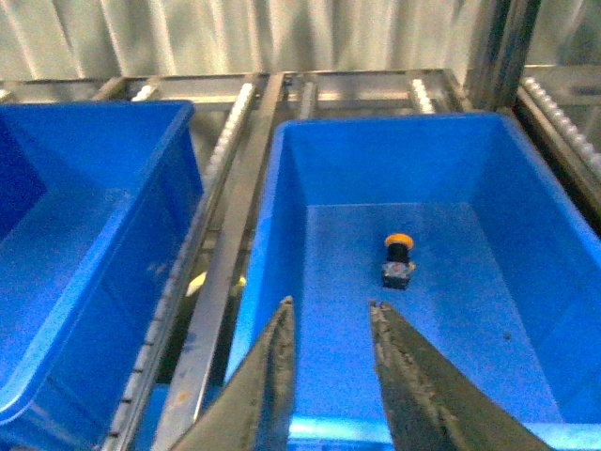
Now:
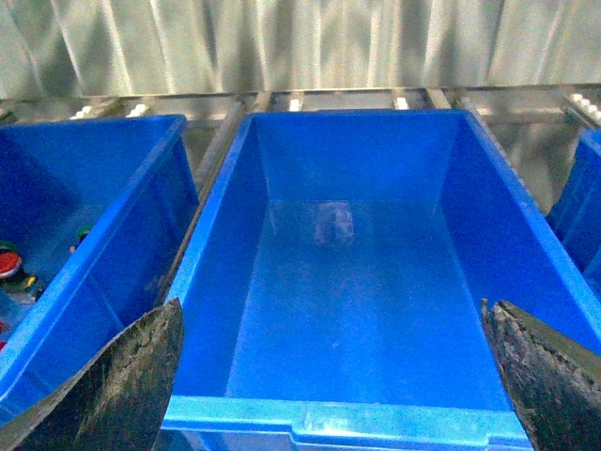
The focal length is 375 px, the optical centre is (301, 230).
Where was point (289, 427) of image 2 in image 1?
out of view
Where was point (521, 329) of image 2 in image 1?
on the gripper
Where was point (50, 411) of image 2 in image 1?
on the gripper
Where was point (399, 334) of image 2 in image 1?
hidden
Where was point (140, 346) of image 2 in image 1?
on the gripper
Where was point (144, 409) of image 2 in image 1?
on the gripper
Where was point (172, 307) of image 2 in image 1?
on the gripper
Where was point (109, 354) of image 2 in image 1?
on the gripper
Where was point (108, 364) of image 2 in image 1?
on the gripper
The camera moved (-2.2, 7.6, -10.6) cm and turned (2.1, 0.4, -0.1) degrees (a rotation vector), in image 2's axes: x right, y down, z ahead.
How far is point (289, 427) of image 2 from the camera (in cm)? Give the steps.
Same point in image 1: out of view, so can't triangulate
Depth ≈ 22.9 cm
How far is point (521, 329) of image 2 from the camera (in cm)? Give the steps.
Same point in image 1: it moves with the camera, so can't triangulate
Depth ≈ 8.4 cm
